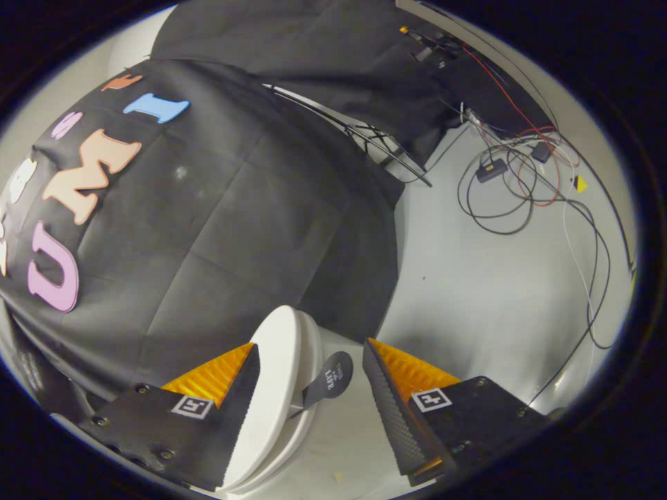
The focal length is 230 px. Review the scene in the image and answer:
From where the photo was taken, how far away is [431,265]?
0.64m

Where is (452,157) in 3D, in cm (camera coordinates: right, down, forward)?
(47.9, -41.9, 74.1)

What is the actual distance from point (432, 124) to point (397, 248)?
2.124 ft

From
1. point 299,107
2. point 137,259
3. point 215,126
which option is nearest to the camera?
point 137,259

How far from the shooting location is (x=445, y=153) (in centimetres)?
79.9

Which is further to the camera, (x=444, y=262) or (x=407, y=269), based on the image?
(x=407, y=269)

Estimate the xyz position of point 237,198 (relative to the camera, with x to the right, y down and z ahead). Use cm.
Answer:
(-28.1, -18.0, 61.7)

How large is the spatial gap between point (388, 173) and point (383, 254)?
484 millimetres

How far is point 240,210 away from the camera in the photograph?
0.62 m

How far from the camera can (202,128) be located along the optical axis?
580 millimetres

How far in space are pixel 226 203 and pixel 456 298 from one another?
69.0 cm

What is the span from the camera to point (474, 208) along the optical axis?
54.8 centimetres

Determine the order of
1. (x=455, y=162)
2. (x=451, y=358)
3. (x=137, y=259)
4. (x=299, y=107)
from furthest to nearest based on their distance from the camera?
(x=299, y=107) > (x=455, y=162) > (x=137, y=259) > (x=451, y=358)

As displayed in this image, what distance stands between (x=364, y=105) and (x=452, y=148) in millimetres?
407

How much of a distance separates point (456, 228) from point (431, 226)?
13.5 cm

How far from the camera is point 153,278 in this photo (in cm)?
49.3

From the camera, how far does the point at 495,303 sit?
1.212 feet

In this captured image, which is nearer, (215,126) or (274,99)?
(215,126)

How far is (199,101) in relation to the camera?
57.0 cm

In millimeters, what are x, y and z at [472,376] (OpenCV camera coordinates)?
(282, 272, 313)

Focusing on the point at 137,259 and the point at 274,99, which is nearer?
the point at 137,259

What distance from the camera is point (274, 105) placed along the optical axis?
2.357ft

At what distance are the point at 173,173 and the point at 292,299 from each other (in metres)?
0.59
